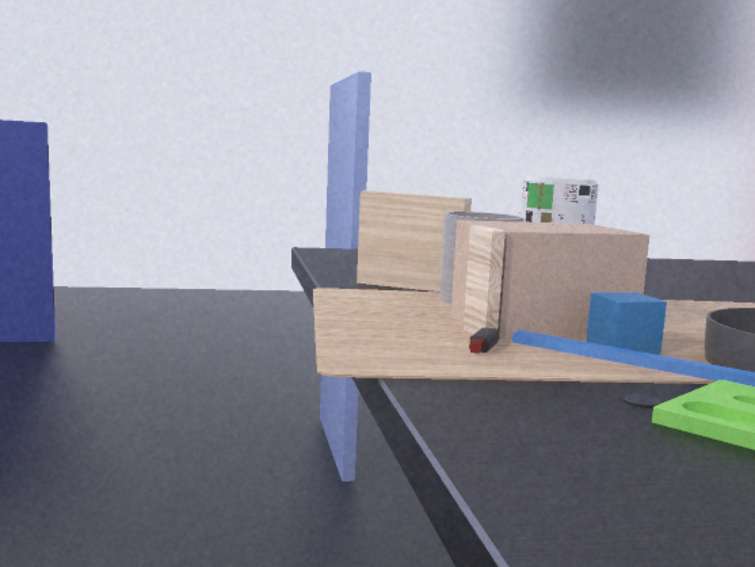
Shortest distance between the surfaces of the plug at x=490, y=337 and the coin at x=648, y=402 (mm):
107
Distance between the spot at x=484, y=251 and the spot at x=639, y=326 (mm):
116
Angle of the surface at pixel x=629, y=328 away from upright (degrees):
0
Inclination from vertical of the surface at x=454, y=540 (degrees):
0
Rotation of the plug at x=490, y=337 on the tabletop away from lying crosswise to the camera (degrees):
70
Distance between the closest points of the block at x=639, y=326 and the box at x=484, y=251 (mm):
64
